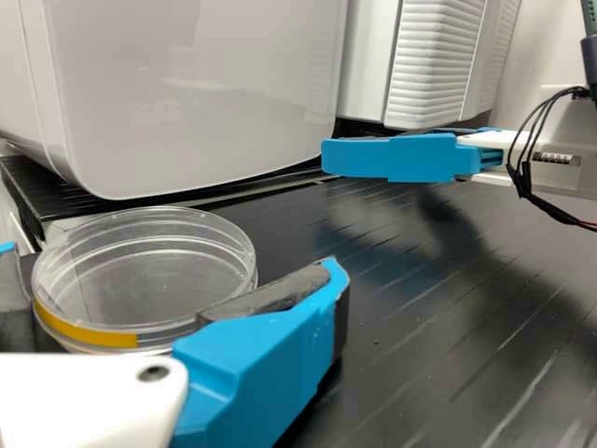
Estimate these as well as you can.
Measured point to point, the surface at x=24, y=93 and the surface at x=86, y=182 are 0.07 metres apart.
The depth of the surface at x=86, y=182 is 0.26 metres.
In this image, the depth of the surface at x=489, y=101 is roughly 0.62 metres.
